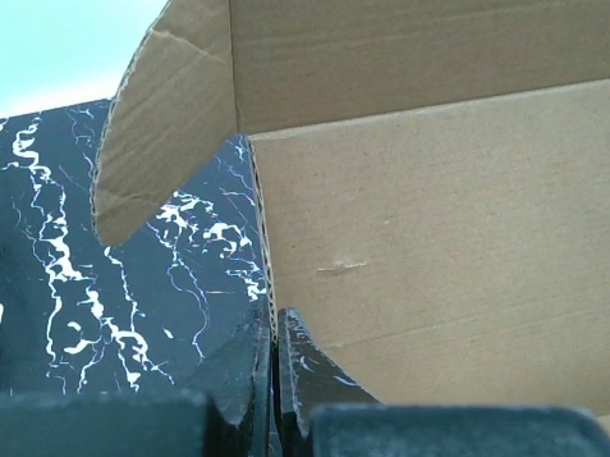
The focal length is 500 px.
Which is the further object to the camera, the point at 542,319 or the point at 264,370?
the point at 542,319

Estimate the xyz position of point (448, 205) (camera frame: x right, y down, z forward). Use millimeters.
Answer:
(50, -8, 179)

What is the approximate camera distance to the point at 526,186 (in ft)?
0.600

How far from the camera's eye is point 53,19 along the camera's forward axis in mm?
583

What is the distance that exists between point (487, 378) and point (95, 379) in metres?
0.236

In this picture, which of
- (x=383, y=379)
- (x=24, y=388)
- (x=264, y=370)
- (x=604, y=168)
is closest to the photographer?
(x=264, y=370)

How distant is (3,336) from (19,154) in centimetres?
26.3

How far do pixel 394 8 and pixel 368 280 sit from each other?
9.5 centimetres

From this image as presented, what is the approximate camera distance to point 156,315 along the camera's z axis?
353 millimetres

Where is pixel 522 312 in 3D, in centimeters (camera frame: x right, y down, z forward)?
(9.3, 3.6, 21.5)

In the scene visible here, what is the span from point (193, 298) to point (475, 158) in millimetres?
252

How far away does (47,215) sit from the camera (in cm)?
44.4

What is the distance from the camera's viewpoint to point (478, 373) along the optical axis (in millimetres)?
227

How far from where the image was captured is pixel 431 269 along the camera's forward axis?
0.190 meters

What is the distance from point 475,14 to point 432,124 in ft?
0.121

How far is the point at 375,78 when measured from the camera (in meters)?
0.144

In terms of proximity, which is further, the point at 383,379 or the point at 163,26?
the point at 383,379

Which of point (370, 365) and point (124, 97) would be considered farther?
point (370, 365)

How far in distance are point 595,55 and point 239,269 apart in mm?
284

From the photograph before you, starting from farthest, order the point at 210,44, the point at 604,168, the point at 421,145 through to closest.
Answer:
the point at 604,168
the point at 421,145
the point at 210,44

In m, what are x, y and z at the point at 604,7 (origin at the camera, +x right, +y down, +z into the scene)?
(0.083, -0.061, 0.143)

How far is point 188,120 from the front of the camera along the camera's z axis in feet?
0.400

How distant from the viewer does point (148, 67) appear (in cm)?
10.5
